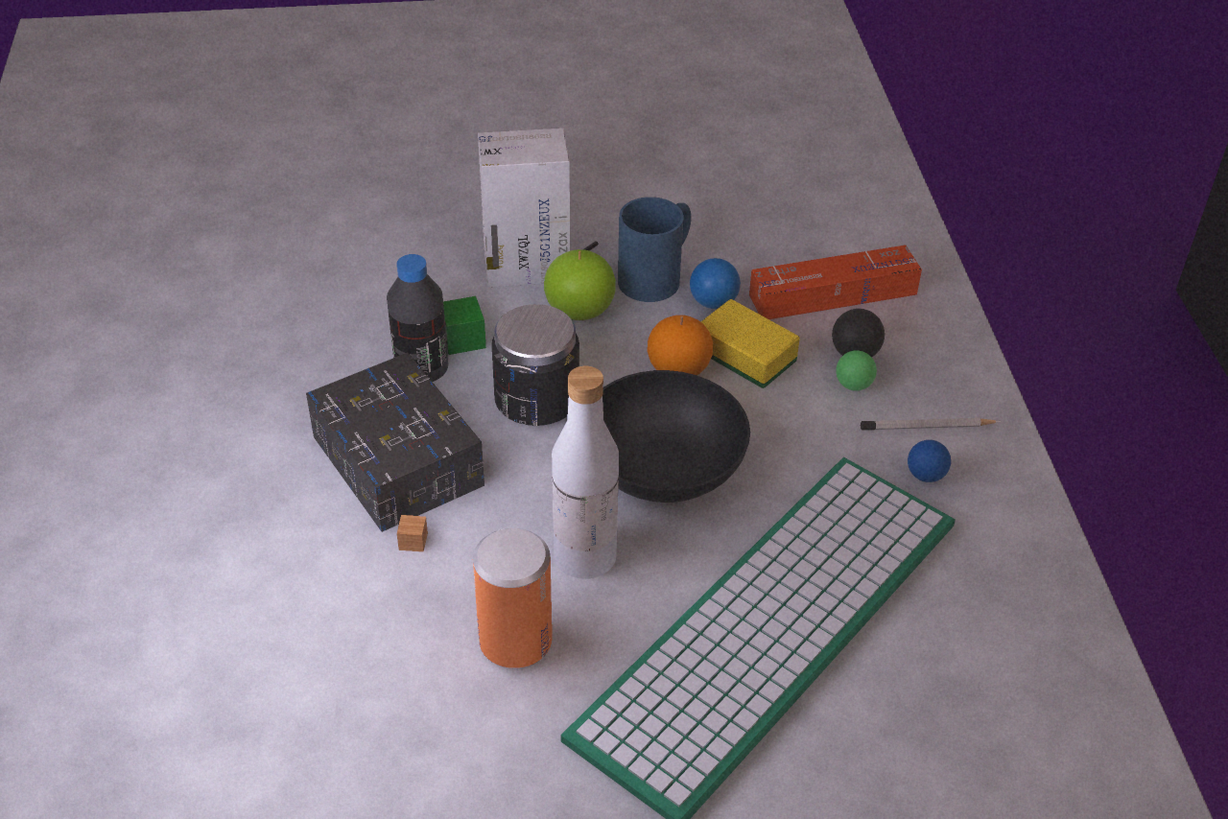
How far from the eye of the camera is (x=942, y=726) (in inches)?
51.78

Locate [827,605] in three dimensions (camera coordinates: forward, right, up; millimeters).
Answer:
(1387, 195, -180)

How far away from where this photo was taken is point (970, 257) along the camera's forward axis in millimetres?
2885

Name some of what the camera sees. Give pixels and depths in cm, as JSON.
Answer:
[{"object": "keyboard", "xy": [756, 641], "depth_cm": 135.7}, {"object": "box", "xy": [835, 282], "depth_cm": 168.9}]

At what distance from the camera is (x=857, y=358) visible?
1.593 meters

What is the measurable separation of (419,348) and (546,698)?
16.91 inches

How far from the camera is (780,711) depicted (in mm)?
1309

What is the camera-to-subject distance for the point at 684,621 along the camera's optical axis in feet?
4.512

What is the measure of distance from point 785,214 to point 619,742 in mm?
792

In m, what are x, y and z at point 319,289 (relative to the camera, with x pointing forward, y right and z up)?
(1.727, -0.335, 0.137)

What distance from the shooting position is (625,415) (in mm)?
1558

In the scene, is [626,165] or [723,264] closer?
[723,264]

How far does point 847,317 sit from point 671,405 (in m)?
0.220

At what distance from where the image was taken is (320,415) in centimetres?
149.5

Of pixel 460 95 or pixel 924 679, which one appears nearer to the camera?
pixel 924 679

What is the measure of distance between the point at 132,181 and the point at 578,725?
97.6 cm

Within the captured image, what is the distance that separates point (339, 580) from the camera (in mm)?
1421

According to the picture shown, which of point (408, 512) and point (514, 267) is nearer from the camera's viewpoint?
point (408, 512)
